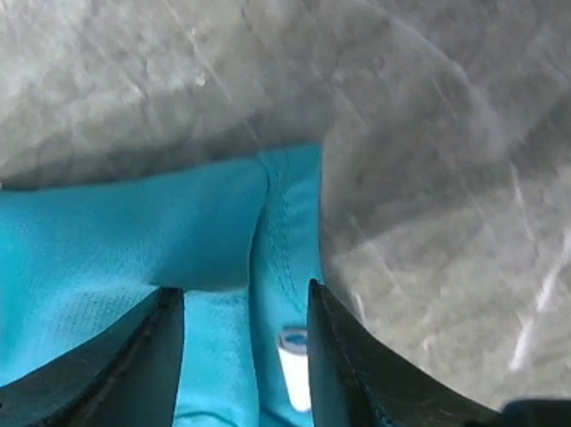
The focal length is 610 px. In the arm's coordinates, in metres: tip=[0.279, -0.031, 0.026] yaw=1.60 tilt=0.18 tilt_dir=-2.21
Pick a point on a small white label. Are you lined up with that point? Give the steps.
Small white label: pixel (291, 342)
Where the gripper would land: (244, 293)
Error right in the image ≈ 0.011 m
Error up in the image ≈ -0.024 m
Image right, in the arm's axes = (cos(yaw), sin(yaw)) = (cos(1.60), sin(1.60)) = (-0.029, 1.000)
Image up, in the arm's axes = (-sin(yaw), cos(yaw)) = (-1.000, -0.029)
Move = error right × image right + error up × image up = 0.011 × (-0.029, 1.000) + (-0.024) × (-1.000, -0.029) = (0.024, 0.012) m
Goal = tip + move = (0.279, -0.031) + (0.024, 0.012) = (0.303, -0.019) m
Distance to move = √(0.024² + 0.012²) = 0.027 m
Lined up (within 0.02 m)? 0.027 ≥ 0.02, so no
